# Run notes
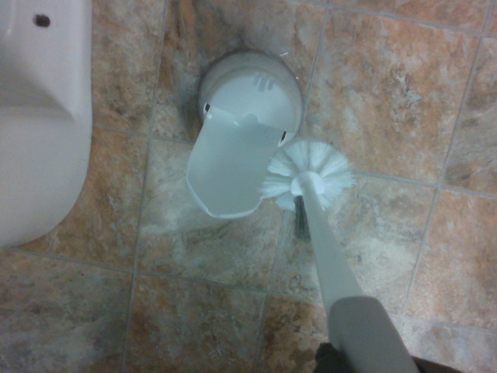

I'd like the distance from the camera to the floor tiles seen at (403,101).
24 inches.
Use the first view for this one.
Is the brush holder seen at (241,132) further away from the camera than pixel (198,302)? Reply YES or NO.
NO.
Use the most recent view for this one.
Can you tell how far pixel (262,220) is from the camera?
26 inches.
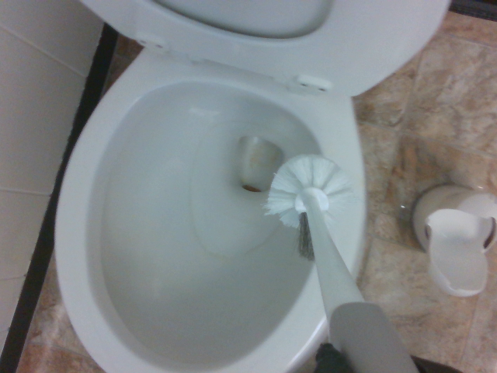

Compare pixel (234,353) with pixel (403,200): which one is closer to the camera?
Pixel (234,353).
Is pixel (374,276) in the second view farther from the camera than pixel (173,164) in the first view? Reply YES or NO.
YES.
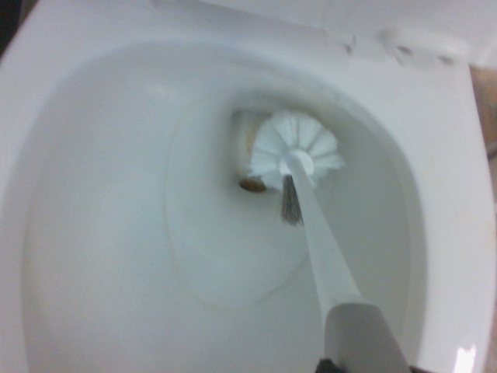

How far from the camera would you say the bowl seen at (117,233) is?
17 inches.
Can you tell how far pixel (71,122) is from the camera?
14 inches.
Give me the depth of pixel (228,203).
20 inches.
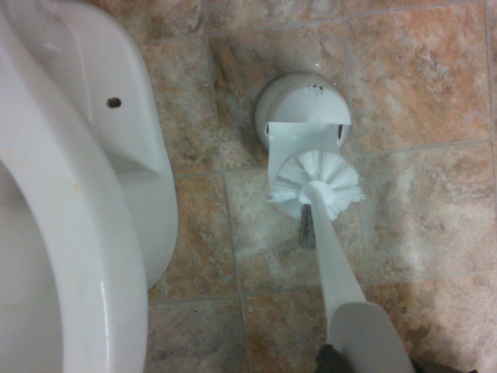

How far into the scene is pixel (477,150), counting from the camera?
27 inches.
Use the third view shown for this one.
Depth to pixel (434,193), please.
11 inches.
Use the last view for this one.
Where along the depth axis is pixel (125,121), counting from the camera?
27 inches.
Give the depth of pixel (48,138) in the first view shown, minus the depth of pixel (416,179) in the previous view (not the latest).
11 inches.
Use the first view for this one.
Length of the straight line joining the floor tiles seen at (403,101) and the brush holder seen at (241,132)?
9 inches.
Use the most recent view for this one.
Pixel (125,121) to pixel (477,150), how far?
20 inches.
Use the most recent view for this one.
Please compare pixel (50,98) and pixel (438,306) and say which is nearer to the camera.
Pixel (50,98).
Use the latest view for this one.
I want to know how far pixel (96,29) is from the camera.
26 inches.
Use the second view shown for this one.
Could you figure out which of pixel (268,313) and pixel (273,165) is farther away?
Pixel (273,165).
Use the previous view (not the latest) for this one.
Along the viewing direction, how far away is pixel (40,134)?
13 inches.
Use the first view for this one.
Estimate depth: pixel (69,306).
27 inches.
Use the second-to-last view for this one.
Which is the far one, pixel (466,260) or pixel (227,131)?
Pixel (227,131).
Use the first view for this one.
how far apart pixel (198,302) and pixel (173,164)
8 inches.
